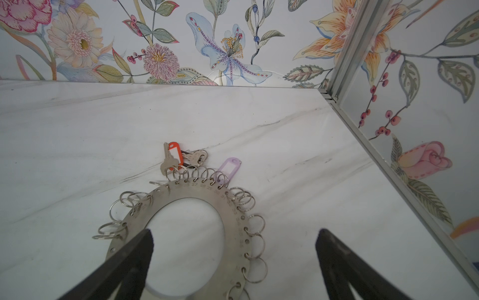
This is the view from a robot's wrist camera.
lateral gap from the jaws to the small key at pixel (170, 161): Left by 0.088 meters.
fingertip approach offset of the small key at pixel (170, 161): 0.144 meters.
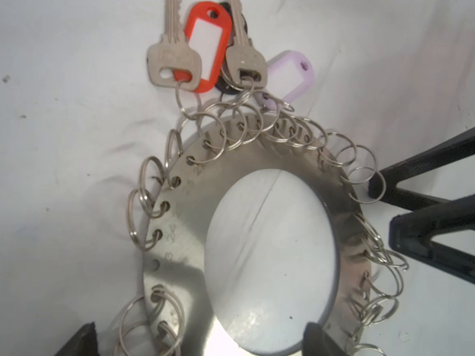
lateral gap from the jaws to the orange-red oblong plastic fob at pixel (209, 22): Right by 0.006 meters.
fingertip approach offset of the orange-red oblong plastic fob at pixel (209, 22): 0.096 meters.
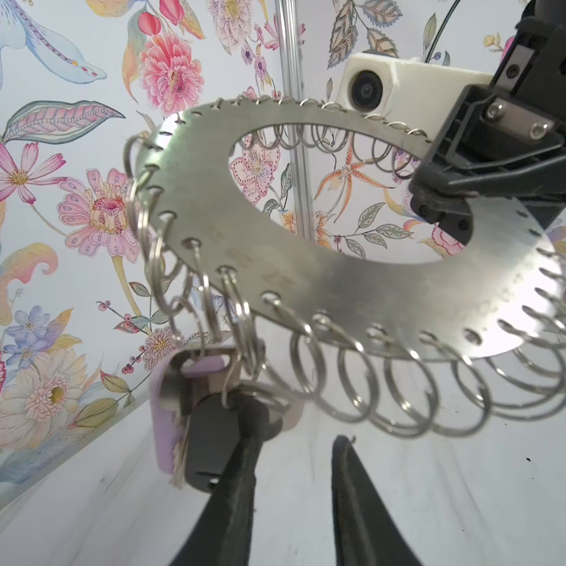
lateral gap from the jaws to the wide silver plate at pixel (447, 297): Right by 0.041 meters.
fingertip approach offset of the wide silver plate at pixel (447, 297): 0.009 meters.
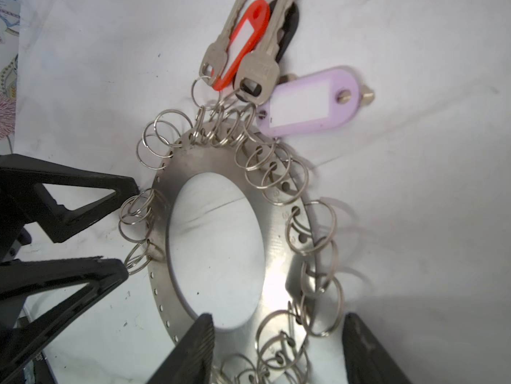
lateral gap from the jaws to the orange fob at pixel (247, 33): Left by 0.013 meters.
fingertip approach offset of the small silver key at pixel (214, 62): 0.096 meters.
